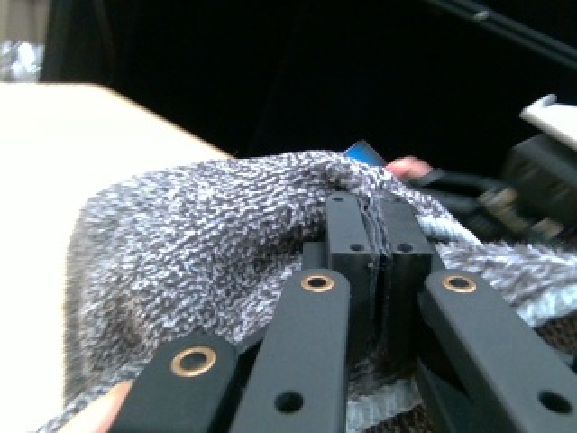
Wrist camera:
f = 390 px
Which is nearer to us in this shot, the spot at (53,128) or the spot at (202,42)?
The spot at (53,128).
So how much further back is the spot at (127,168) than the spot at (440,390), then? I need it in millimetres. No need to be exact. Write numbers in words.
Three hundred fifty millimetres.
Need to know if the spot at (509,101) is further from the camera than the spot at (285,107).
No.
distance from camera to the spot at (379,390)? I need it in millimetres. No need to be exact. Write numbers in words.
Ninety-five millimetres.
